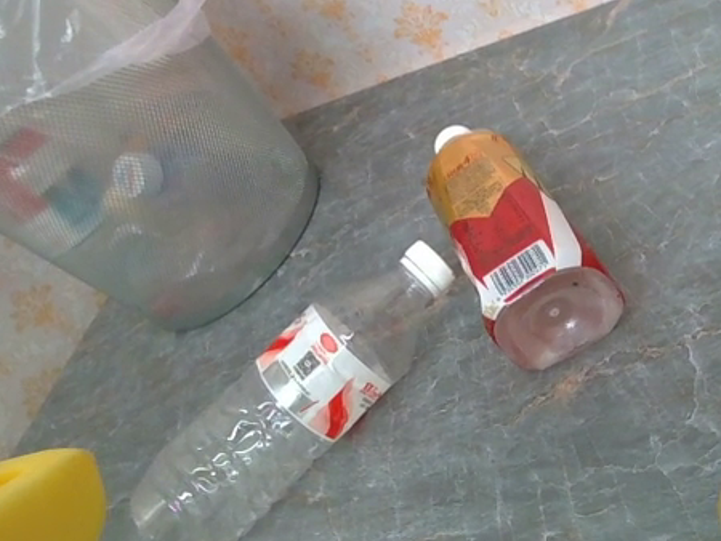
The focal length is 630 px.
[request] Is the red-white label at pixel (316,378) narrow enough to fit in a gripper that opens to 100 millimetres? Reply YES or NO.
[reply] YES
[request] To bring the red-labelled bottle to the red-white label, should the robot move it toward the left or the right side of the image?
[reply] left
